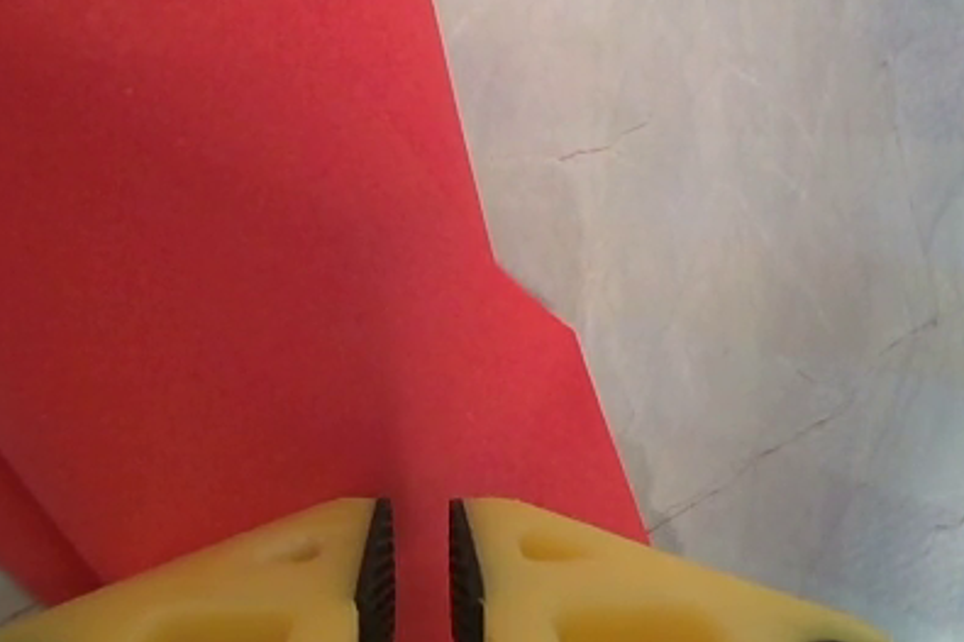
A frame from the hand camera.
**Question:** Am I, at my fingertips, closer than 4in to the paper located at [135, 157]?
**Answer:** yes

